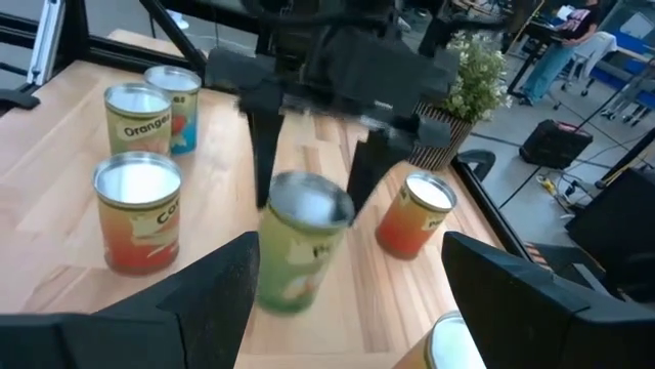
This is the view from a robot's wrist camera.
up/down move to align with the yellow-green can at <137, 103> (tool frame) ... 1.5cm up.
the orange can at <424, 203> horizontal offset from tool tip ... 10.3cm right.
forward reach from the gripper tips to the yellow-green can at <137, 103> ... 27.0cm.
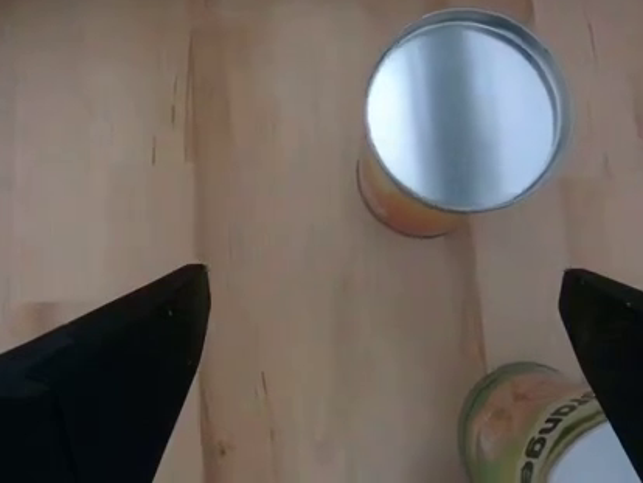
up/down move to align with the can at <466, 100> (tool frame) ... 3.3cm up.
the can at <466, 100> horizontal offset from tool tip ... 2.7cm right.
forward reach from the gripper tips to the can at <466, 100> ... 6.9cm.
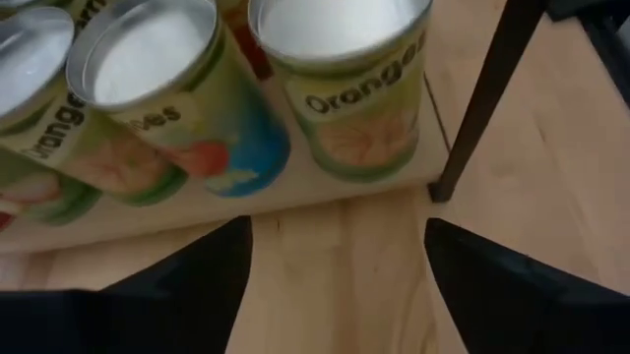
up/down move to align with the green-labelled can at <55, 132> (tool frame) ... 2.8cm up.
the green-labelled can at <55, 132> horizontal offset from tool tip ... 12.7cm left.
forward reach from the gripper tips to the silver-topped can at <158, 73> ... 3.8cm.
